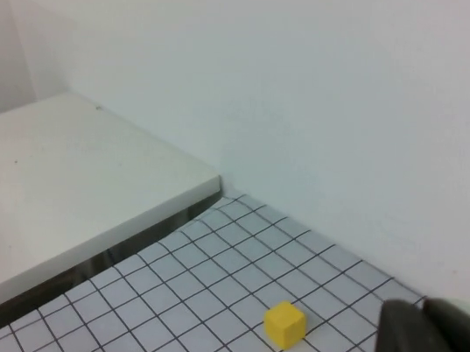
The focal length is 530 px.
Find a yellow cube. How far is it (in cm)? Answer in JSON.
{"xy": [285, 320], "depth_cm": 61.4}
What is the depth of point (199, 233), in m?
0.784
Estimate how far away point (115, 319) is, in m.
0.660
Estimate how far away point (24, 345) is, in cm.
64.4
